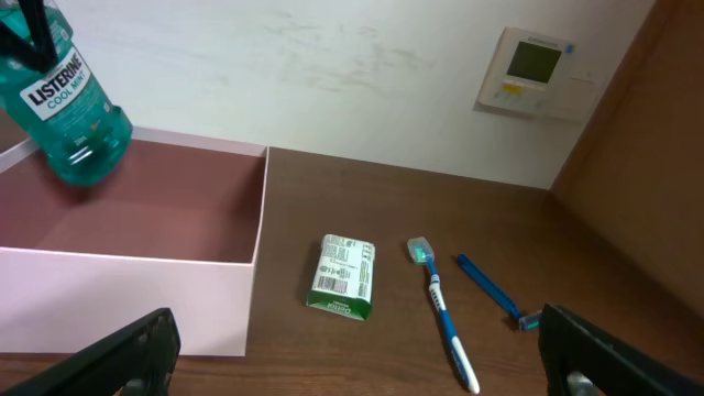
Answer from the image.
Query: If the camera pans right, does the teal bottle seen at (55,100) leave the frame earlier or later than whatever is at the centre right now?
A. earlier
B. later
Result: A.
Query: Pushing the teal bottle seen at (55,100) from its right side in the image, would it travel toward the edge or the middle of the photo?
A. the edge
B. the middle
Result: A.
